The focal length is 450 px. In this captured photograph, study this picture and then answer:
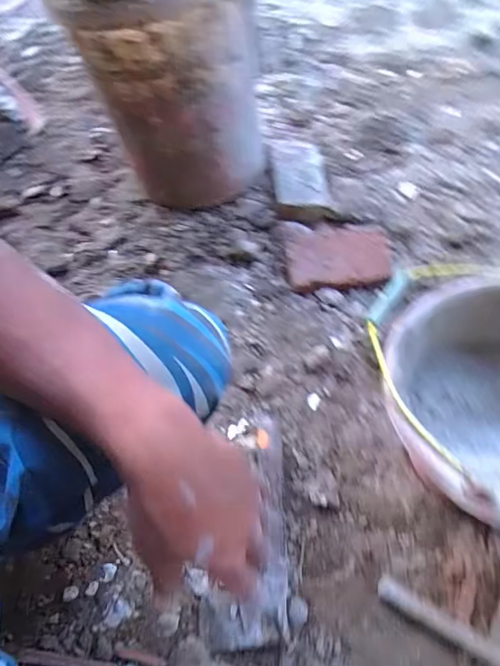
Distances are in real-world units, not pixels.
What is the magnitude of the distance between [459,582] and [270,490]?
0.848 ft

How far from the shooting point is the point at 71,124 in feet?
3.802

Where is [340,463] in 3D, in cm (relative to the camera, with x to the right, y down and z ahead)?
(13.1, 19.0, 61.7)

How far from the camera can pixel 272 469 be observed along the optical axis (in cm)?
59.8

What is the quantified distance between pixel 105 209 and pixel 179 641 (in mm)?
802

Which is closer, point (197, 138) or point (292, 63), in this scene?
point (197, 138)

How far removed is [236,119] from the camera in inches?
32.22

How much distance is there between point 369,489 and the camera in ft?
1.960

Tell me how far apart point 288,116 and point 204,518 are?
1045 millimetres

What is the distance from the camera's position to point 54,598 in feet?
1.842

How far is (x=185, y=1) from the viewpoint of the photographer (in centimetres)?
66.9

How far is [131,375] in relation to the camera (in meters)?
0.296

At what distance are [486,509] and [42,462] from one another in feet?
1.258

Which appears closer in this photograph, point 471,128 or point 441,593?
point 441,593

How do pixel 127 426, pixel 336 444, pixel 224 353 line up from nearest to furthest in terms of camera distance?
pixel 127 426 < pixel 224 353 < pixel 336 444

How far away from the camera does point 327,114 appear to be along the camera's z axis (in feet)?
3.688

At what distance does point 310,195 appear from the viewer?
91.4cm

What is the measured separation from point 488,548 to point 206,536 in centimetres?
43.9

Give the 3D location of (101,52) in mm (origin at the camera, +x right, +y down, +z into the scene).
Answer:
(-208, -392, 694)

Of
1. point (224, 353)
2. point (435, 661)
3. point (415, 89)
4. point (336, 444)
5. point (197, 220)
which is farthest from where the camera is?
point (415, 89)

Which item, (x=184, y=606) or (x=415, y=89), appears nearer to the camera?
(x=184, y=606)

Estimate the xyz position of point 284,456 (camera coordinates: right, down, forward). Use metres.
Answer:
(0.051, 0.182, 0.625)

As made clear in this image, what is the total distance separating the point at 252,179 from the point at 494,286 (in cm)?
54.9
